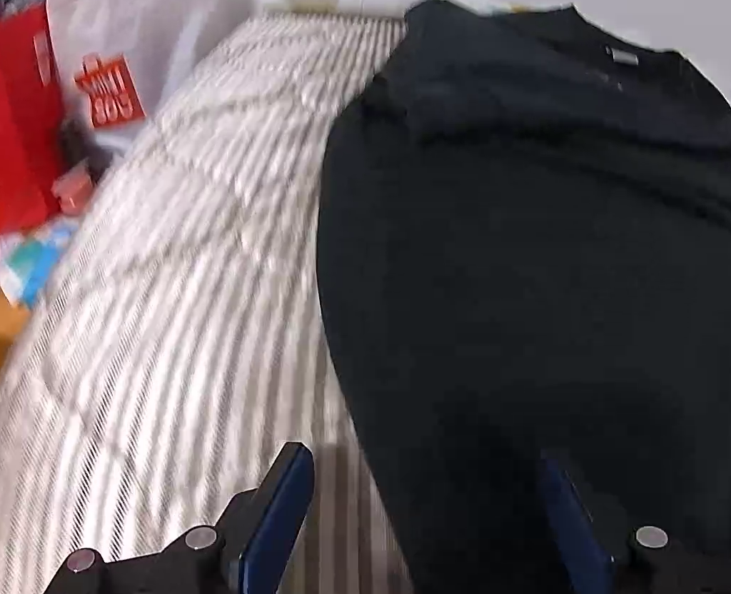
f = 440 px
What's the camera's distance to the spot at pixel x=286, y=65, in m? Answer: Approx. 0.350 metres.
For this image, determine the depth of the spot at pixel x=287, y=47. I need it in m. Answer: Approx. 0.380 metres.
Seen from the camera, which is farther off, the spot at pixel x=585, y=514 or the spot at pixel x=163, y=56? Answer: The spot at pixel x=163, y=56.
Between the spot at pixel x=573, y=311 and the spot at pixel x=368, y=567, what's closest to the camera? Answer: The spot at pixel x=368, y=567.
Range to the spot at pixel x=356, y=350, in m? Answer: Approx. 0.163 metres.
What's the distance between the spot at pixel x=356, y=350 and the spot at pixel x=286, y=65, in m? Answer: Approx. 0.302 metres.
